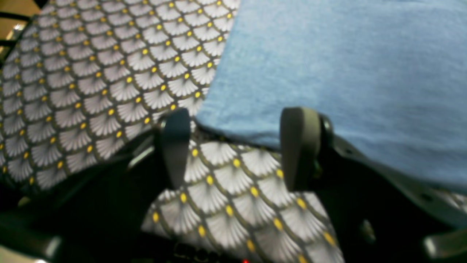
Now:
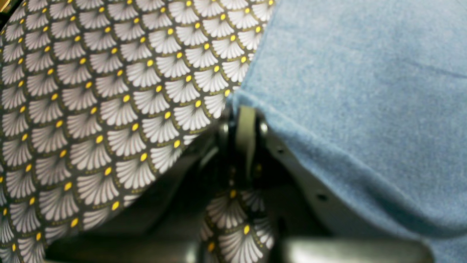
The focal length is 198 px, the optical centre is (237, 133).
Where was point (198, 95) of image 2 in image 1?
[186, 69]
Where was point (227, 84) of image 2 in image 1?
[209, 59]
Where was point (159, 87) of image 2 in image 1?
[155, 68]
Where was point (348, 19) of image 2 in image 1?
out of view
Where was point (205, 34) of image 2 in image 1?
[186, 27]
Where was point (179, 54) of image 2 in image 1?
[168, 42]
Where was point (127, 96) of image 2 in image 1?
[130, 78]
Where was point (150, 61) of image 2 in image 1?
[145, 50]
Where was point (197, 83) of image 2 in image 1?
[185, 61]
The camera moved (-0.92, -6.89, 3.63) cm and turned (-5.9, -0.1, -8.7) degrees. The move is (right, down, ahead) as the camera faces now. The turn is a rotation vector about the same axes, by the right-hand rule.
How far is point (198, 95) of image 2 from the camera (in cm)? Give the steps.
In image 1: (186, 69)
Lens distortion: small
Without the rotation = (186, 69) rotated by (5.9, 0.1, 8.7) degrees = (197, 38)
Disparity in y = 38 - 95 = -57 px
Pixels from centre = 38 - 133 = -95 px
Depth = (focal length * move down - pixels from centre * move ahead) / disparity = (198 * (-6.89) - (-95) * 3.63) / (-57) = (-1364.22 - (-344.85)) / (-57) = -1019.37 / (-57) = 17.9 cm
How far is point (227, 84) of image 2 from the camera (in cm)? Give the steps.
In image 1: (209, 59)
Lens distortion: small
Without the rotation = (209, 59) rotated by (5.9, 0.1, 8.7) degrees = (222, 31)
Disparity in y = 31 - 84 = -53 px
Pixels from centre = 31 - 133 = -102 px
Depth = (focal length * move down - pixels from centre * move ahead) / disparity = (198 * (-6.89) - (-102) * 3.63) / (-53) = (-1364.22 - (-370.26)) / (-53) = -993.96 / (-53) = 18.8 cm
